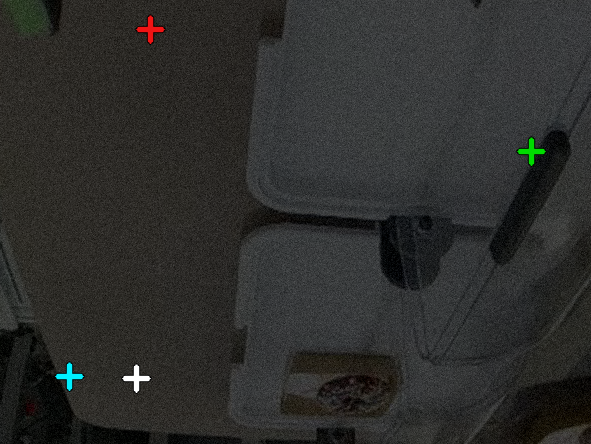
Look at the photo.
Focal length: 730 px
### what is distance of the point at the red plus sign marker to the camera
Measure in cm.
51.2 cm

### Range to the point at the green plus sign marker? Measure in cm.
59.5 cm

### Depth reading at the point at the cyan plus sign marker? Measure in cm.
95.5 cm

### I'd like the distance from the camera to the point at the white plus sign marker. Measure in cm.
95.4 cm

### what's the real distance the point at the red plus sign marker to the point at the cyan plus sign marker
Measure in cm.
60.0 cm

